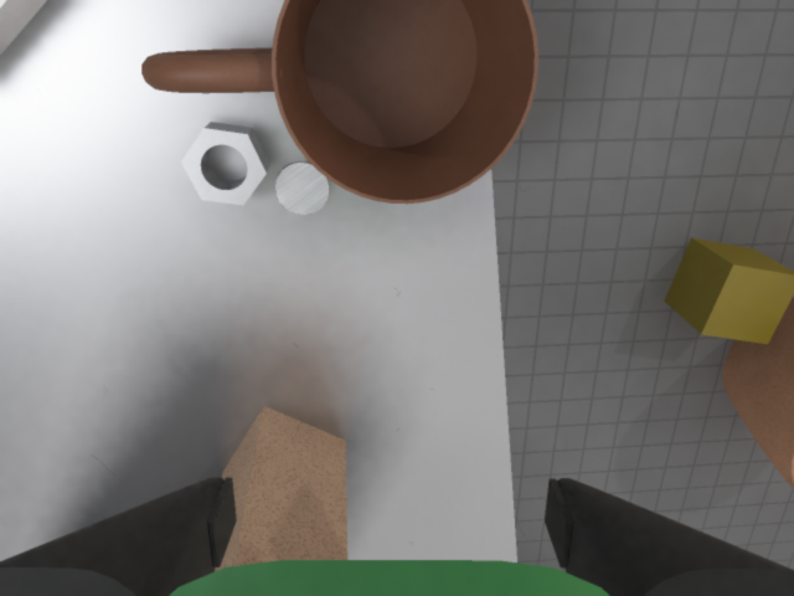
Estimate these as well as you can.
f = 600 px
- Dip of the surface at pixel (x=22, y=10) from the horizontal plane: 90°
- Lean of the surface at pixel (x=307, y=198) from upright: 90°
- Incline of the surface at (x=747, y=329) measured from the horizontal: 0°
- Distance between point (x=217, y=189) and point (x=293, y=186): 2.9cm
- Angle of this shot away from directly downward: 26°
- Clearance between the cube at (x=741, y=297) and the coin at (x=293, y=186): 15.5cm
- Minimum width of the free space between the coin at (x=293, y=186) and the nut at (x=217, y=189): 0.4cm
